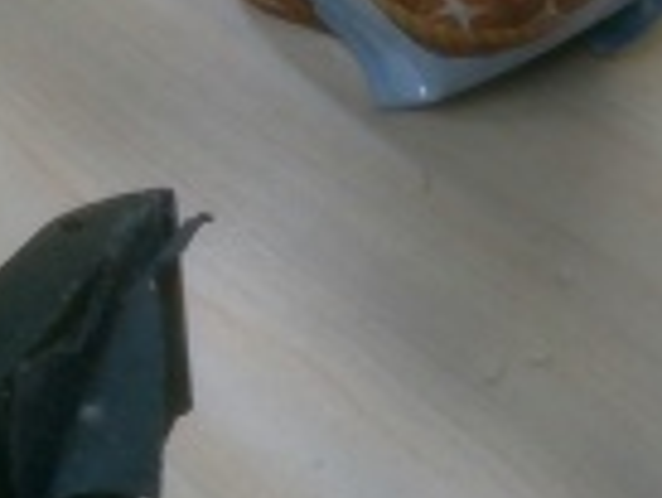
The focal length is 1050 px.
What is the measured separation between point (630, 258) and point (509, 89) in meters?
0.037

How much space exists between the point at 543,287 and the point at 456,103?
0.037 meters

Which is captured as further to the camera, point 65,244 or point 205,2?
point 205,2

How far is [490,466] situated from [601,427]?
0.016 metres

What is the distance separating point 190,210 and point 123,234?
82mm

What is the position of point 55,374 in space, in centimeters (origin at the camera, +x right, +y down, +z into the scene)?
(-1.8, 0.8, 7.3)

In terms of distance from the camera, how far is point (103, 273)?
0.082m

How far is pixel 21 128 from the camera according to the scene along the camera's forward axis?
183mm

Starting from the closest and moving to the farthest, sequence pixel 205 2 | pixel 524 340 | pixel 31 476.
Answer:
1. pixel 31 476
2. pixel 524 340
3. pixel 205 2

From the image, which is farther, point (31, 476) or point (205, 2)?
point (205, 2)

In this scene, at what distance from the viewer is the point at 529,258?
0.507 feet

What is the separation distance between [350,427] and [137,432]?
63 mm

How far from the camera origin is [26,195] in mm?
175

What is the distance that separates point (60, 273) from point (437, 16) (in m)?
0.084

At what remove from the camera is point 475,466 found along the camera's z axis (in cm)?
13.9

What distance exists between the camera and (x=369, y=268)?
158 mm

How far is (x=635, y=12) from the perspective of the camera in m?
0.158

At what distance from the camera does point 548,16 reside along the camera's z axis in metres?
0.145

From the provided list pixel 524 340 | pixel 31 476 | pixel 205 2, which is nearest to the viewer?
pixel 31 476

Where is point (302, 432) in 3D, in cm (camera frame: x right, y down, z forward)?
(-0.3, 2.5, 14.6)

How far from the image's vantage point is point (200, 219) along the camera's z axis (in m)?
0.164

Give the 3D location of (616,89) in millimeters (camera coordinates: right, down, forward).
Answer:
(47, -26, 168)
